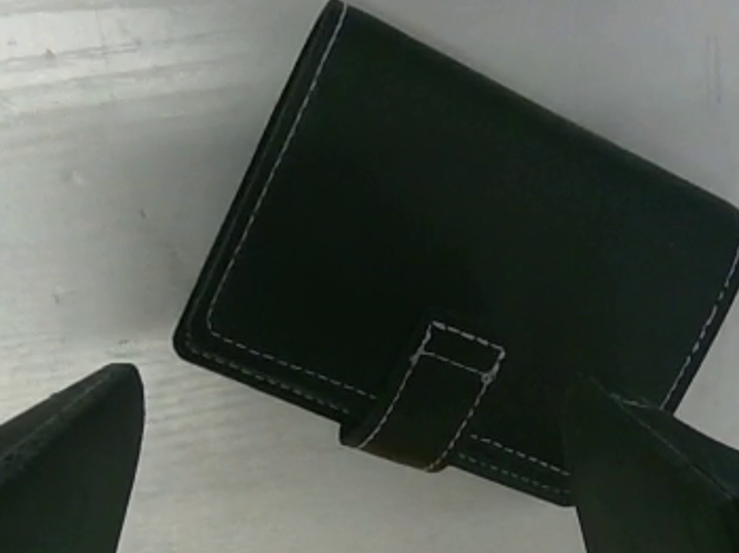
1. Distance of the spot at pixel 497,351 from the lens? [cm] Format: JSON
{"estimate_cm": 17.0}
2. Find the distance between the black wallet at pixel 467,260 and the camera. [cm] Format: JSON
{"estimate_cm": 16.6}
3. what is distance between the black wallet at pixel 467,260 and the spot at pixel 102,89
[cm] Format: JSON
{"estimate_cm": 8.1}
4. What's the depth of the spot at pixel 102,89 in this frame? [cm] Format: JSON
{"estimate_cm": 16.6}
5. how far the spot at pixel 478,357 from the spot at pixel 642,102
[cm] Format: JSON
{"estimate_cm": 6.9}
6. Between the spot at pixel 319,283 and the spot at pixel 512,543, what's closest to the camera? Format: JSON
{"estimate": "spot at pixel 319,283"}
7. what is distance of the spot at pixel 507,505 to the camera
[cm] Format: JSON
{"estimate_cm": 21.0}
